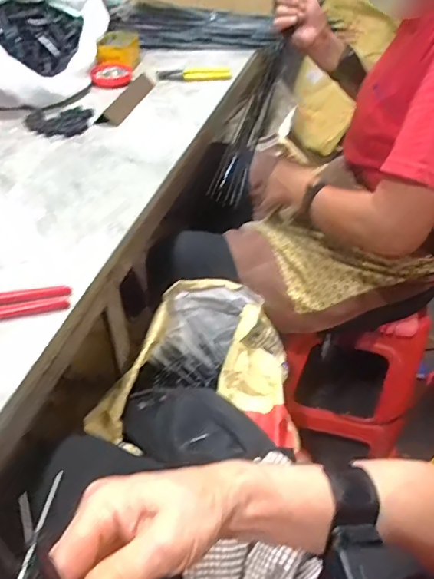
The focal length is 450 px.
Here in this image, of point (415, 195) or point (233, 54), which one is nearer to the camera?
point (415, 195)

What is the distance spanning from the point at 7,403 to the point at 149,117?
612mm

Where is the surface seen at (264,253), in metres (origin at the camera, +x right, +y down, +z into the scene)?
(0.084, -0.063, 0.797)

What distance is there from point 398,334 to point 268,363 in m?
0.297

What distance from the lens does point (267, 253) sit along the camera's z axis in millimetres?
797

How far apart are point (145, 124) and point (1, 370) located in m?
0.556

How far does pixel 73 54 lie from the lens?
94.1 cm

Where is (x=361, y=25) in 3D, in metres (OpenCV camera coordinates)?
(0.633, -1.153, 1.964)

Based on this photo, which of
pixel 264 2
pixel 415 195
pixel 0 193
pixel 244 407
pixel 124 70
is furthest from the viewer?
pixel 264 2

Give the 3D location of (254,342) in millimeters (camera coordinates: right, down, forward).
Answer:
(66, 95, 800)

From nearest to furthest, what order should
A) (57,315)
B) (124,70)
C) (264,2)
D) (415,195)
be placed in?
(57,315) → (415,195) → (124,70) → (264,2)

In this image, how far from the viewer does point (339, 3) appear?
82.12 inches

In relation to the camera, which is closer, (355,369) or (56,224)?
(56,224)

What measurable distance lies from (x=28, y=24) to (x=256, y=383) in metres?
0.854

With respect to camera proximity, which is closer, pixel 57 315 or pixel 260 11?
pixel 57 315

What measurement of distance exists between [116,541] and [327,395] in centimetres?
112.3

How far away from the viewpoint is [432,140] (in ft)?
1.759

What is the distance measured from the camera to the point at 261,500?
0.297 m

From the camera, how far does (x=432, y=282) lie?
792 millimetres

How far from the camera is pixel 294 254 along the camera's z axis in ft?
2.623

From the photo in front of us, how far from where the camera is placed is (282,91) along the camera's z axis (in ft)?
4.178

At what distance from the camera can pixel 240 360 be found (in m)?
0.737

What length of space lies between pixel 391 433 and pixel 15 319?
0.903m
